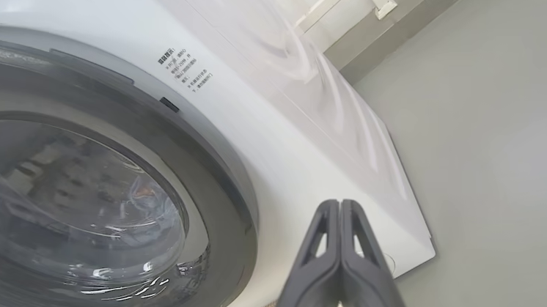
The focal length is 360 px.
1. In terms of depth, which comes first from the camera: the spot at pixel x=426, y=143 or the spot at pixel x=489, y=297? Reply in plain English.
the spot at pixel x=489, y=297
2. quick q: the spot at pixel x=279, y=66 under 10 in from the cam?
no
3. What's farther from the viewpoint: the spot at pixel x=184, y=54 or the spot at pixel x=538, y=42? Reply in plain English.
the spot at pixel x=538, y=42
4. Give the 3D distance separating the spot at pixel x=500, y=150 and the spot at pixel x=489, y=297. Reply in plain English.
Roughly 11.2 in in a straight line.
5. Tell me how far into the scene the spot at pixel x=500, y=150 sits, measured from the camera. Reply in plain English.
24.3 in or so.
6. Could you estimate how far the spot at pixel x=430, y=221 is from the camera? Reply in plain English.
Depth: 25.1 in.
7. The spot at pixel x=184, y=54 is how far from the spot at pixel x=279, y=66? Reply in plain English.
The distance is about 6.8 in.
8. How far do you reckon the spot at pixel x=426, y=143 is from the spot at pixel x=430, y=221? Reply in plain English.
~8.6 in
